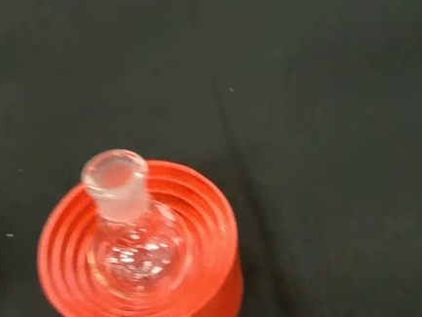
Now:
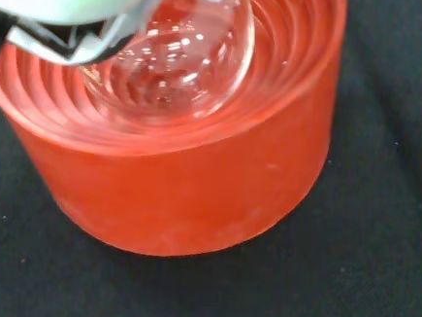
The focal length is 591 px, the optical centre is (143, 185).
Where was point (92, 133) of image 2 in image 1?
[103, 314]
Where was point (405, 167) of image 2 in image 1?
[284, 311]
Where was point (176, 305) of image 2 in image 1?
out of view
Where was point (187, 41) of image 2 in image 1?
[153, 259]
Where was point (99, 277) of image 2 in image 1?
out of view
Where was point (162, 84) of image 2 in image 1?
[140, 280]
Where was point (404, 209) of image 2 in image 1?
out of view
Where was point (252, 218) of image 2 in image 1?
out of view
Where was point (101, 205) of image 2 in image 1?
out of view
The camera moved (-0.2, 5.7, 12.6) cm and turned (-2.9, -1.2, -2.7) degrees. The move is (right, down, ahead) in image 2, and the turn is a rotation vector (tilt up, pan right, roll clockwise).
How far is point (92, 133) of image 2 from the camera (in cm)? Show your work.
Same point in image 1: (103, 314)
Lens distortion: small
With the camera's turn undone = (103, 314) rotated by (2.9, 1.2, 2.7) degrees = (110, 281)
Shift in y = 281 − 133 = 148 px
Pixels from centre = 281 − 185 = 96 px
Depth = (focal length × move down − pixels from centre × move ahead) ÷ shift = (591 × 5.7 − 96 × 12.6) ÷ 148 = (3368.7 − 1209.6) ÷ 148 = 2159.1 ÷ 148 = 14.6 cm
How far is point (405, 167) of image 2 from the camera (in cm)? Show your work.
Same point in image 1: (284, 311)
Lens distortion: small
With the camera's turn undone = (284, 311) rotated by (2.9, 1.2, 2.7) degrees = (290, 287)
Shift in y = 287 − 167 = 120 px
Pixels from centre = 287 − 185 = 102 px
Depth = (focal length × move down − pixels from centre × move ahead) ÷ shift = (591 × 5.7 − 102 × 12.6) ÷ 120 = (3368.7 − 1285.2) ÷ 120 = 2083.5 ÷ 120 = 17.4 cm
